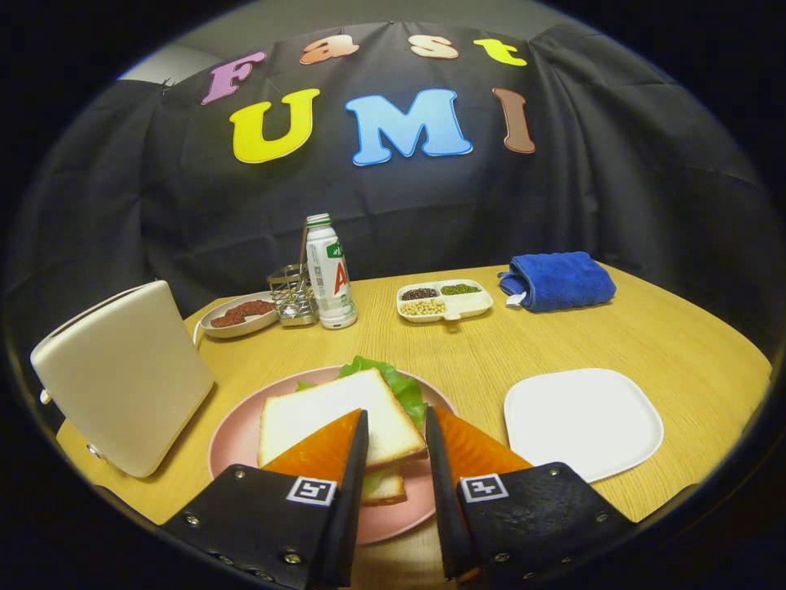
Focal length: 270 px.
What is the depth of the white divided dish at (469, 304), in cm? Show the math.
True size ~ 16.2 cm
Opposite edges: (396, 305), (489, 296)
Size in the image = sqrt((489 - 396)**2 + (305 - 296)**2) = 93 px
Depth = focal length * true size / size in the image = 270 * 16.2 / 93 = 47.0 cm
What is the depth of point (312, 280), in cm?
41.4
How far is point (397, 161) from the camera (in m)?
0.655
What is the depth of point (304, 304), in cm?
45.8
